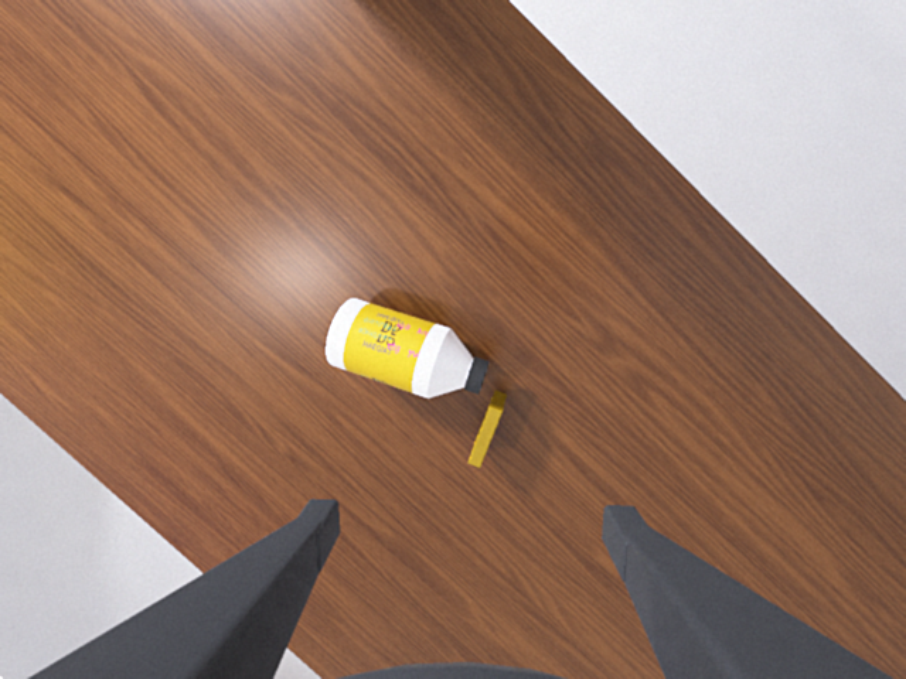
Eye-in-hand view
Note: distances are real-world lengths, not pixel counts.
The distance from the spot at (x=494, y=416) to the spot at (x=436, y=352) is 3 inches.
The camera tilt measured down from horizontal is 68 deg.
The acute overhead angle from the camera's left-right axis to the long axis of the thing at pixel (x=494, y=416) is 73 deg.
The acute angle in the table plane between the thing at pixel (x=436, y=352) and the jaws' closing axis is 15 deg.
